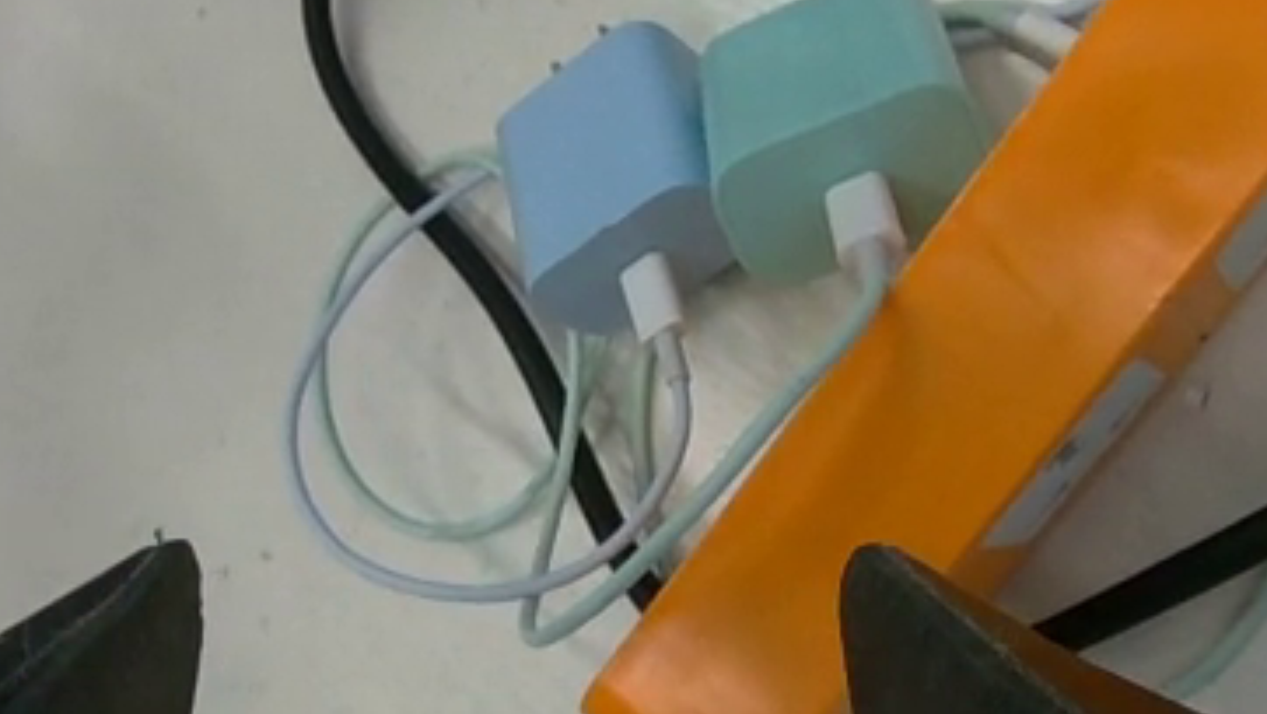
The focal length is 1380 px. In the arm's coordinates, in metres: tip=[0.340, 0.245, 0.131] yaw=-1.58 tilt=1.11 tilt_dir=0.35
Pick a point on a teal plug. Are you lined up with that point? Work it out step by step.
Teal plug: at (841, 85)
Going straight down, the gripper lands at: (767, 580)
Gap right in the picture ≈ 0.009 m
Gap up in the picture ≈ 0.074 m
Picture right, in the arm's axes = (cos(yaw), sin(yaw)) = (cos(-1.58), sin(-1.58)) = (-0.009, -1.000)
Picture up, in the arm's axes = (-sin(yaw), cos(yaw)) = (1.000, -0.009)
Move = gap right × picture right + gap up × picture up = 0.009 × (-0.009, -1.000) + 0.074 × (1.000, -0.009) = (0.074, -0.010) m
New position = tip + move = (0.340, 0.245) + (0.074, -0.010) = (0.414, 0.235) m
Length of the move = √(0.074² + (-0.010)²) = 0.075 m
Lined up (within 0.02 m)? 0.075 ≥ 0.02, so no
